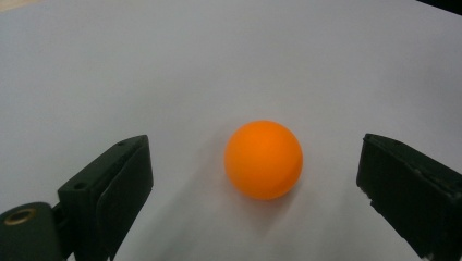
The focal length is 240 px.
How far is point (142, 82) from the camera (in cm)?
17.3
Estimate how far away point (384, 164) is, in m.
0.070
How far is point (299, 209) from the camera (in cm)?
12.8
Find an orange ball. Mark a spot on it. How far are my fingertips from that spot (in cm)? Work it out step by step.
Where the fingertips would meet: pixel (252, 144), depth: about 11.2 cm
Orange ball: pixel (264, 159), depth: about 10.5 cm
Ahead = object depth - fingertip depth = 10.5 - 11.2 = -0.7 cm
Right of the fingertips: about 0.5 cm
Down from the fingertips: about 0.6 cm
Distance = sqrt(ahead^2 + right^2 + down^2) = sqrt((-0.7)^2 + 0.5^2 + 0.6^2) = 1.0 cm
